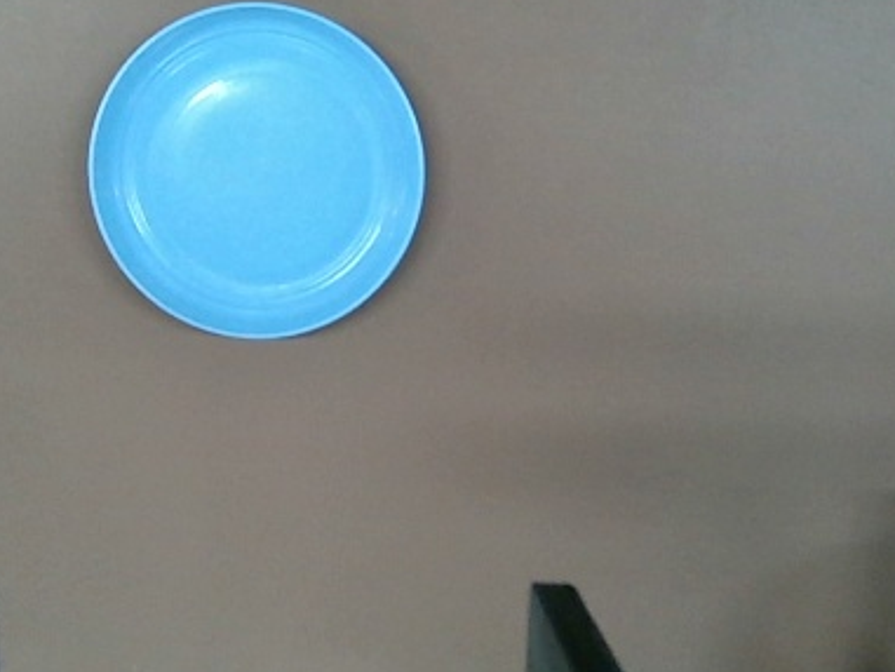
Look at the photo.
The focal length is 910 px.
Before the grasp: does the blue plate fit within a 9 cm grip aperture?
Nope
